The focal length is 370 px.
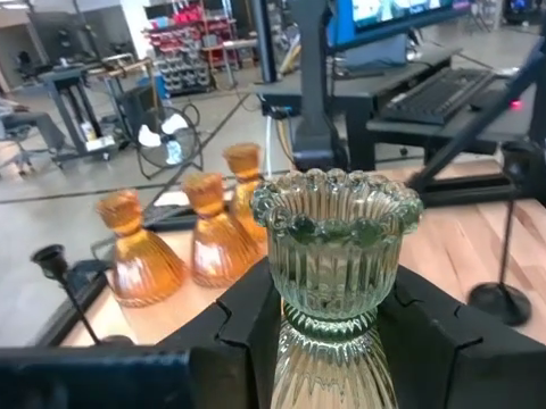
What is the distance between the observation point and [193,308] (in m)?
0.312

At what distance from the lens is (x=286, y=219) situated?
3.16 inches

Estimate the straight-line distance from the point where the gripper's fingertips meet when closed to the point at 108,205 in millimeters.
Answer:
256

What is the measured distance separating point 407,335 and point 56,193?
4164 mm

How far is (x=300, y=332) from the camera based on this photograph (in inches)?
3.49

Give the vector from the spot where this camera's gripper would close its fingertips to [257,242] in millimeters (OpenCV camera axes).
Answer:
(-31, 18, 265)

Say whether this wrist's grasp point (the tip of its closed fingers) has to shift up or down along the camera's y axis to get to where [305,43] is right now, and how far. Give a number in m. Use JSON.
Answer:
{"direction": "up", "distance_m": 0.289}

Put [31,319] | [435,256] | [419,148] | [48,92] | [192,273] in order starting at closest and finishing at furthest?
[192,273] < [435,256] < [419,148] < [31,319] < [48,92]

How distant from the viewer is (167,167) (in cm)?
372.0

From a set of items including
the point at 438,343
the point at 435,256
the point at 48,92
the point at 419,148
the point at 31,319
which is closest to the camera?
the point at 438,343

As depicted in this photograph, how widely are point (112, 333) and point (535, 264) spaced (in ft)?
1.946

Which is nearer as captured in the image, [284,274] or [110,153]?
[284,274]

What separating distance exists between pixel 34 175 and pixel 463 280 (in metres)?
4.772

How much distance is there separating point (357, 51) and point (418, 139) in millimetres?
413

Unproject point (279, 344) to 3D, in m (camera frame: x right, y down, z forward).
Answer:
(0.002, 0.035, 0.092)

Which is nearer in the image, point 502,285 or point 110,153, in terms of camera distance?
point 502,285

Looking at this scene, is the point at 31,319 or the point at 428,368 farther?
the point at 31,319

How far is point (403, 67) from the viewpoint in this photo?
106.8cm

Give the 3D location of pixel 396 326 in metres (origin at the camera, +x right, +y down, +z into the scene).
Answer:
(0.028, 0.028, 0.082)

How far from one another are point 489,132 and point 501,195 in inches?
6.94

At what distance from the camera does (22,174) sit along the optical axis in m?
4.353

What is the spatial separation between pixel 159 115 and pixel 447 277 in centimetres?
361.0

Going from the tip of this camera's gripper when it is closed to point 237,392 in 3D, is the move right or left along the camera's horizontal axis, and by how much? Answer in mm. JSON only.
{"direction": "left", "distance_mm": 22}

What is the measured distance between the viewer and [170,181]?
3.450 meters

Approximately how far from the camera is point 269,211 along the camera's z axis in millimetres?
84

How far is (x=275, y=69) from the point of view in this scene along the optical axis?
45.35 inches

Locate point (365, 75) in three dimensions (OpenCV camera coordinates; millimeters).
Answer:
(268, -372, 1049)
